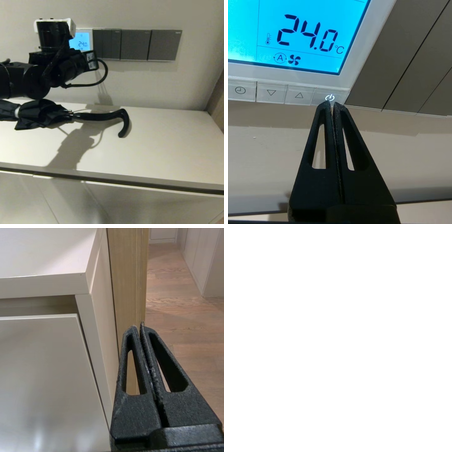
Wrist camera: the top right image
gripper opening for the buttons at <271, 93> ... 0.016 m
